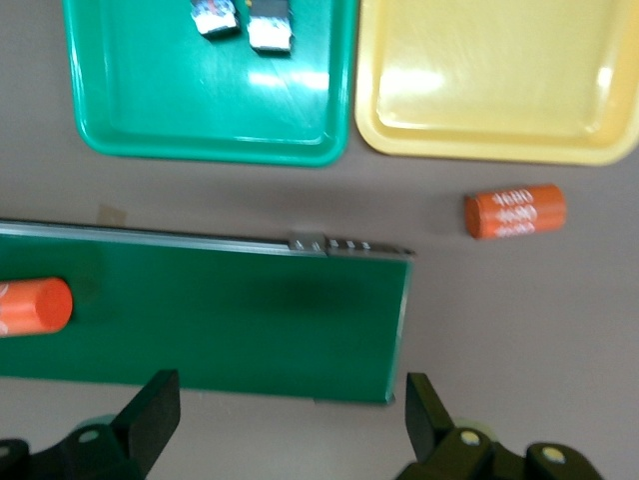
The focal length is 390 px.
(1) In a straight line, how far is the orange cylinder located at (36, 307) from the fingertips?
Solution: ~278 millimeters
